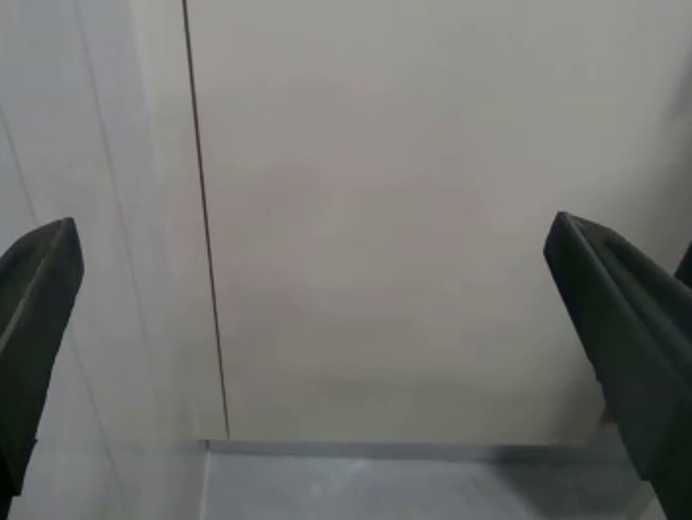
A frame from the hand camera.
If you stretched a string from the point at (298, 448) straight to the point at (367, 314), how long would it be (cm)? A rough figure will do. Return JSON.

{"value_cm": 25}

closer one? the point at (298, 448) / the point at (2, 212)
Return JSON.

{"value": "point at (2, 212)"}

Work out how far the point at (516, 146) is from the camera's viewpoint. Report lengths in cm. A rough figure will do. Return JSON.

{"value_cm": 48}

I'd like the distance from the camera to the point at (132, 207). Report lengths in cm. A rough figure will do. Return JSON.

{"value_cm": 39}

What's the camera's distance to the point at (367, 314) (cm)? A rough figure will do. Return JSON.

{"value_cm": 58}

